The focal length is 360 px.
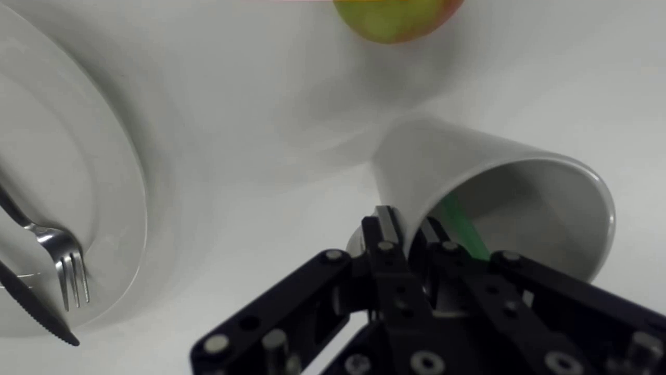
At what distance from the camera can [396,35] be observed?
170mm

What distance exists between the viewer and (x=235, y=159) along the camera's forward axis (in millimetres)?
249

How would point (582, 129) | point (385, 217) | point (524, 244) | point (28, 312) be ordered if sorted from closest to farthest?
point (385, 217) < point (524, 244) < point (582, 129) < point (28, 312)

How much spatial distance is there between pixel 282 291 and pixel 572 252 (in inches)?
5.56

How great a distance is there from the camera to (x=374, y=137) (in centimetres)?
24.4

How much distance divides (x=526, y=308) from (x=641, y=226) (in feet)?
0.864

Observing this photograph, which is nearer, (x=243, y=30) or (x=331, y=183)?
(x=243, y=30)

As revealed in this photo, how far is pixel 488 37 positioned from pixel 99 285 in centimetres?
32.0

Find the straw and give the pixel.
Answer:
[467,228]

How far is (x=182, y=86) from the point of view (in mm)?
229

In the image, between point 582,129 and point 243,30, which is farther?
point 582,129

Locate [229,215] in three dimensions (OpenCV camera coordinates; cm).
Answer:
(-7.3, 2.2, 26.6)

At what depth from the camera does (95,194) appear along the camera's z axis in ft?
0.805

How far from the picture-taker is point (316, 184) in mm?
256

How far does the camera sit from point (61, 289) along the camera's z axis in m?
0.267

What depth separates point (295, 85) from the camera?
22.9 centimetres

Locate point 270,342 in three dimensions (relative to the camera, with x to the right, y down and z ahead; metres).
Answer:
(-0.013, 0.036, 0.083)
